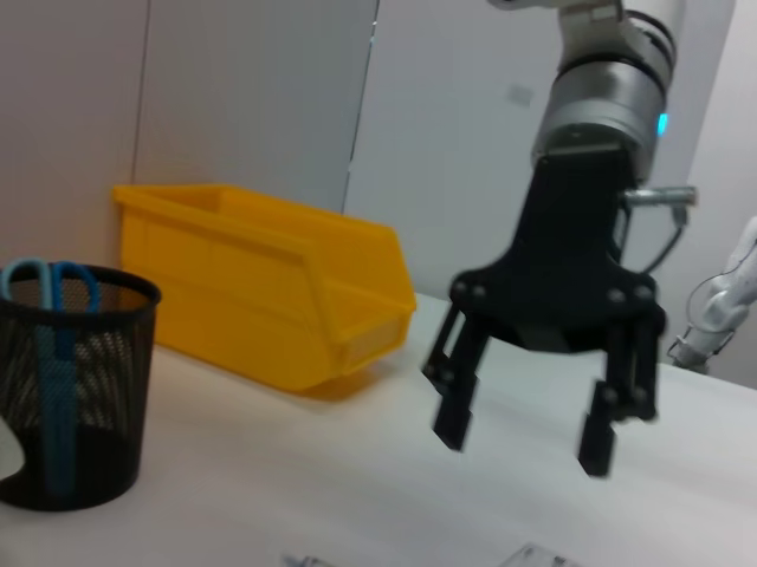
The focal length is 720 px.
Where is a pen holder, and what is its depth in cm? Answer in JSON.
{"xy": [71, 402], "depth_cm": 34.1}
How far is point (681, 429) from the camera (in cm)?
61.8
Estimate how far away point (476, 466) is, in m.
0.480
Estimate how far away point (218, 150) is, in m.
0.673
